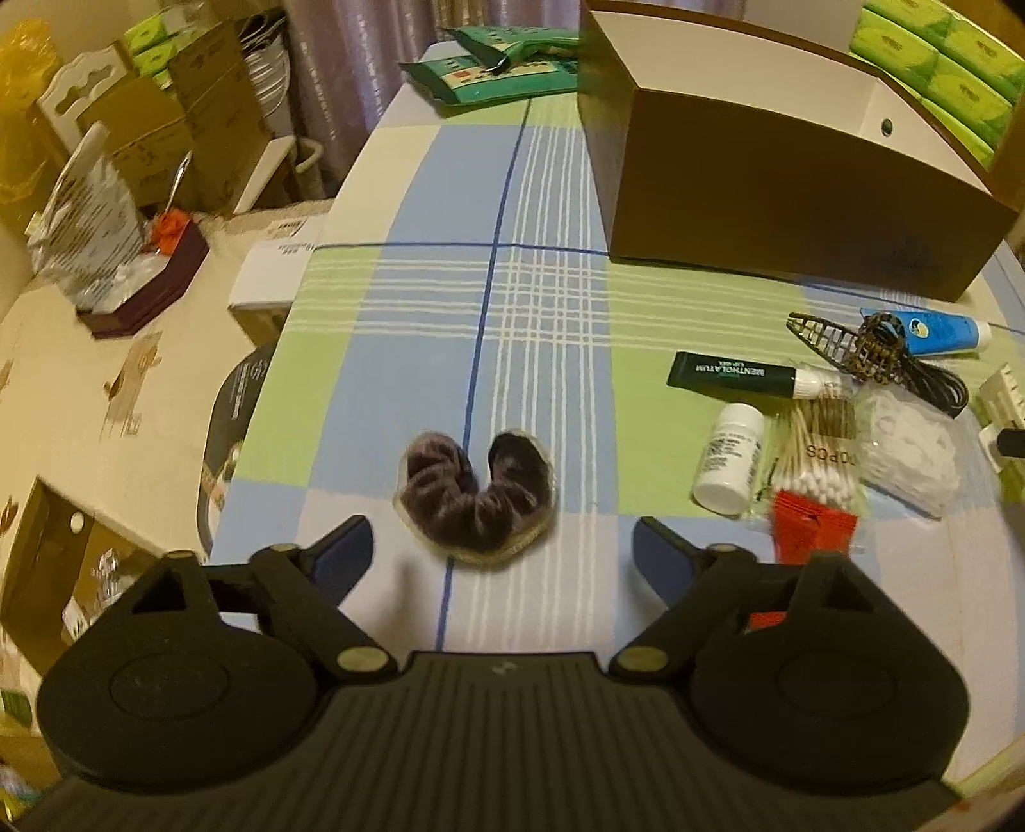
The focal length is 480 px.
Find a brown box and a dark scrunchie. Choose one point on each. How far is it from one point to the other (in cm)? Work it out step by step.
Brown box: pixel (742, 145), depth ≈ 20.4 cm
Dark scrunchie: pixel (442, 498), depth ≈ 17.3 cm
Gap across the image ≈ 22.8 cm
Depth gap = 20.4 - 17.3 = 3.1 cm
Total distance = sqrt(gap across the image^2 + depth gap^2) = sqrt(22.8^2 + 3.1^2) = 23.0 cm
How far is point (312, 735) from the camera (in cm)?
4.4
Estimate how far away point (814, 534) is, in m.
0.17
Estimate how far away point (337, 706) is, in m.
0.05
